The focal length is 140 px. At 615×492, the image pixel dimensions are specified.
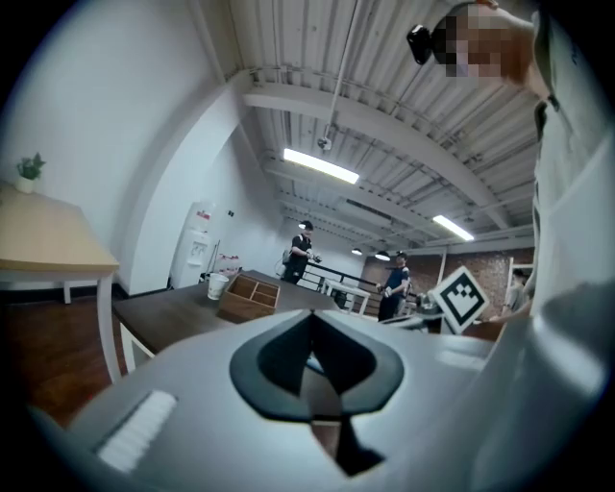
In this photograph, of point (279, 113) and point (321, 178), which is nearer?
point (279, 113)

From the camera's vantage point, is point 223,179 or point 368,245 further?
point 368,245

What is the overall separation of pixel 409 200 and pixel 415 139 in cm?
170.9

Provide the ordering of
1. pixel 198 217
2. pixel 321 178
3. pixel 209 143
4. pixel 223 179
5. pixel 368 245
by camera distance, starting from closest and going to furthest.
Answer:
pixel 209 143 → pixel 198 217 → pixel 223 179 → pixel 321 178 → pixel 368 245

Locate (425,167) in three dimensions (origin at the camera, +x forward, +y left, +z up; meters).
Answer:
(1.695, -1.774, 1.159)

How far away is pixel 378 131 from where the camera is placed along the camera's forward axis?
48.71 inches

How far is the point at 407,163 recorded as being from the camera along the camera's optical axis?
1790 mm

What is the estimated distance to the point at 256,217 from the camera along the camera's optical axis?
3.49 metres

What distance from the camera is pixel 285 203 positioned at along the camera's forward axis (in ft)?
14.35

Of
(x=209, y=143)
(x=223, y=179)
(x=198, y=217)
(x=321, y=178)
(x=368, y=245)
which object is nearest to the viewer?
(x=209, y=143)

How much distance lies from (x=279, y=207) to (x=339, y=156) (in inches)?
111.41

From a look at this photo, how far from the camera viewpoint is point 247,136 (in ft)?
6.11

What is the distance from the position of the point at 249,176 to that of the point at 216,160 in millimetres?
937

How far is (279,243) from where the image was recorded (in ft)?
15.37

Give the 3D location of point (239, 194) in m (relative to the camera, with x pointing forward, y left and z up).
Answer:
(2.494, 1.278, 0.927)

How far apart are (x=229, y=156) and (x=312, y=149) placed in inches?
54.46

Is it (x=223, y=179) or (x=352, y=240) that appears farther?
(x=352, y=240)

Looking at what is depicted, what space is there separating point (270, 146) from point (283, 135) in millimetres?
497

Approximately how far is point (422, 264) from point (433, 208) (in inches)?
81.90

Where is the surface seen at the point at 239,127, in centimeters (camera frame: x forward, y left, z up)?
(164.0, 98.2, 168.3)

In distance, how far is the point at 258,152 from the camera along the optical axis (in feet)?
7.86

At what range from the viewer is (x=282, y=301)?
73.3 centimetres

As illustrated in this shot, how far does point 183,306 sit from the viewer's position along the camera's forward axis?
1.048 feet
